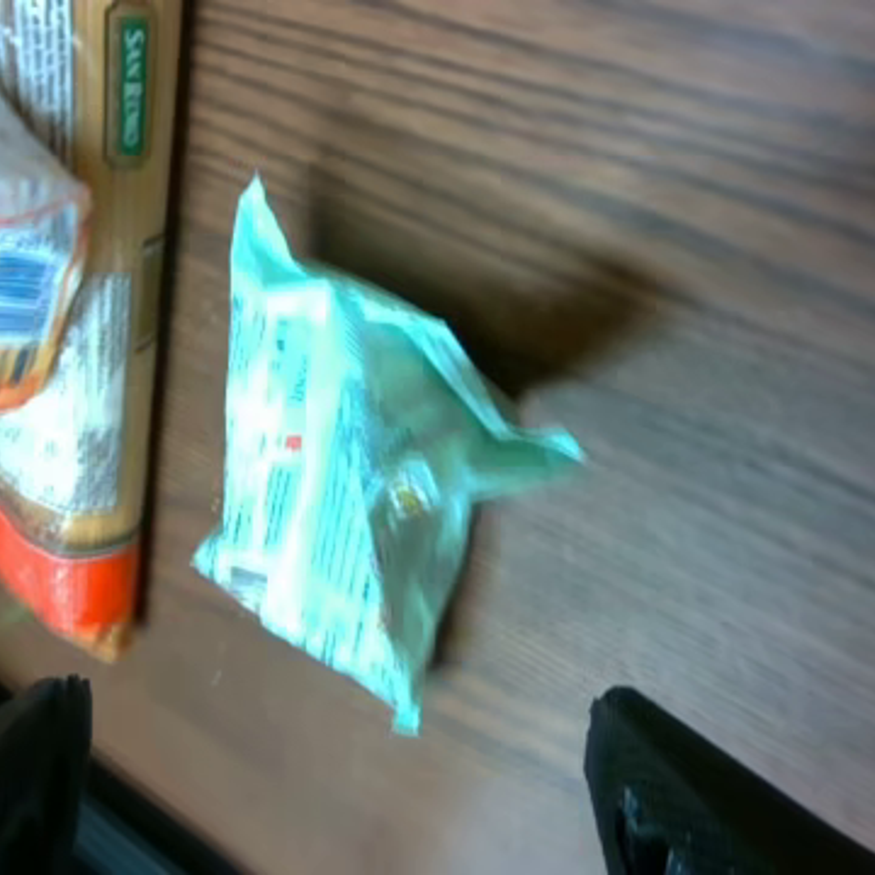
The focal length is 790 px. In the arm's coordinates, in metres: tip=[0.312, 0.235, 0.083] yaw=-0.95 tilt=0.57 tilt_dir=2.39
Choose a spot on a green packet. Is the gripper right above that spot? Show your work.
Green packet: pixel (375, 441)
Spot straight below the gripper: (519, 487)
Gap right in the picture ≈ -0.027 m
Gap up in the picture ≈ 0.003 m
Picture right, in the arm's axes = (cos(yaw), sin(yaw)) = (cos(-0.95), sin(-0.95)) = (0.582, -0.813)
Picture up, in the arm's axes = (-sin(yaw), cos(yaw)) = (0.813, 0.582)
Move = gap right * picture right + gap up * picture up = -0.027 * (0.582, -0.813) + 0.003 * (0.813, 0.582) = (-0.013, 0.024) m
New position = tip + move = (0.312, 0.235) + (-0.013, 0.024) = (0.299, 0.259) m
Distance to move = sqrt((-0.013)^2 + 0.024^2) = 0.027 m
Lined up (within 0.02 m)? 0.027 >= 0.02, so no
